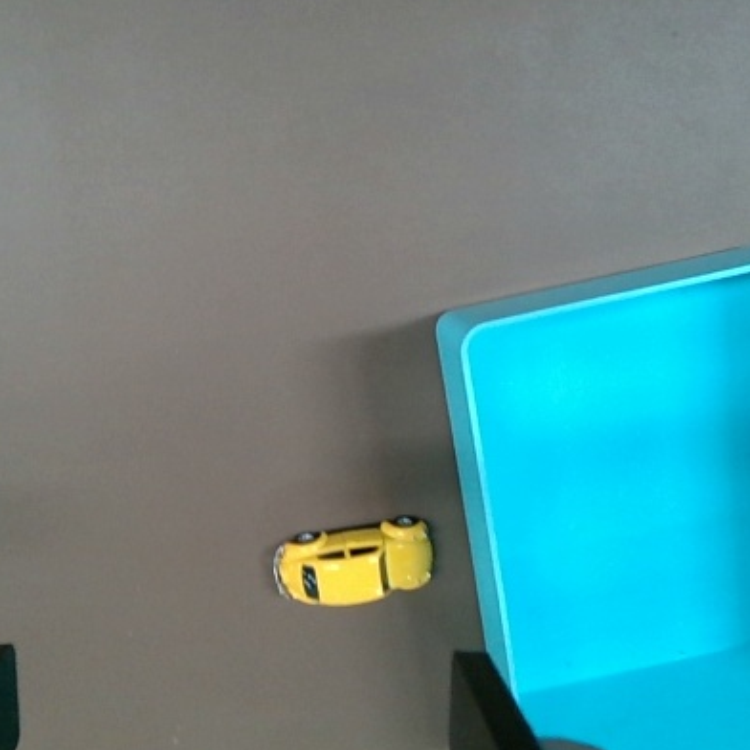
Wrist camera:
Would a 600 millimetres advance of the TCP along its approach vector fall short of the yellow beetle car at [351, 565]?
No
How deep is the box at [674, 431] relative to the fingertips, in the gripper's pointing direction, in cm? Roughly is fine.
35 centimetres
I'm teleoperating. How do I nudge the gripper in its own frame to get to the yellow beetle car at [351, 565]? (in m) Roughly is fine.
Right by 0.05 metres, down by 0.09 metres and forward by 0.32 metres
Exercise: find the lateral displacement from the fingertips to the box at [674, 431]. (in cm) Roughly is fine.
Right by 28 centimetres
